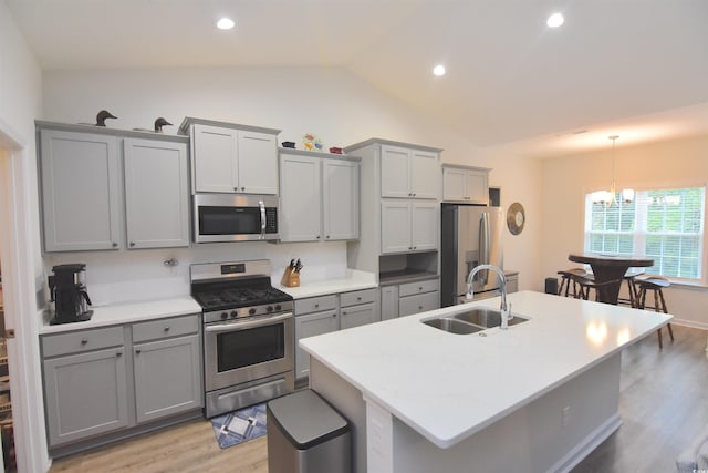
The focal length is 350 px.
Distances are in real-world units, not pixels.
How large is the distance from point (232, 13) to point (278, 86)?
116cm

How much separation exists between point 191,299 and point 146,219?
2.45ft

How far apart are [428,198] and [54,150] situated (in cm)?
338

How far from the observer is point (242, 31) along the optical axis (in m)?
2.79

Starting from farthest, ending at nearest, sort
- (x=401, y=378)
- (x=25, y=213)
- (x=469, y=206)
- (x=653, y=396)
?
(x=469, y=206) → (x=653, y=396) → (x=25, y=213) → (x=401, y=378)

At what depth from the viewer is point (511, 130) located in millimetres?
4773

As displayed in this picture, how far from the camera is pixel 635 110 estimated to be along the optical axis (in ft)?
12.4

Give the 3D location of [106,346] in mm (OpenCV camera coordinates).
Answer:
(-1673, 741, 2371)

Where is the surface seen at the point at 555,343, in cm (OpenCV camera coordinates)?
(109, 58, 189)

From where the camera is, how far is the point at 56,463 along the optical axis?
7.55 feet

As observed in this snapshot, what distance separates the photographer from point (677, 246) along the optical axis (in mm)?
5109

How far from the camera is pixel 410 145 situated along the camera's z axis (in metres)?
3.86

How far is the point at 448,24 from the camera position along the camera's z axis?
10.5 feet

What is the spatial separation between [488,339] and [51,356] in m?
2.70

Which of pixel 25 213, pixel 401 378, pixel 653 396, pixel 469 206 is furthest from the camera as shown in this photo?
pixel 469 206

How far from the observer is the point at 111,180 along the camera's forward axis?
2.60 meters

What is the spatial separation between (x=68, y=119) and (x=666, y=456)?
488 centimetres

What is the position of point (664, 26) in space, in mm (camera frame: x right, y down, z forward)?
(2474, -1676, 2793)

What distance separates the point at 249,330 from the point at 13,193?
5.70 ft

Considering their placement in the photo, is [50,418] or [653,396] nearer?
[50,418]

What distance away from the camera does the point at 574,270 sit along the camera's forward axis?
16.9ft

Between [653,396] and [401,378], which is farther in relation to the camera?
[653,396]

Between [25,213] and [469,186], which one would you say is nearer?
[25,213]
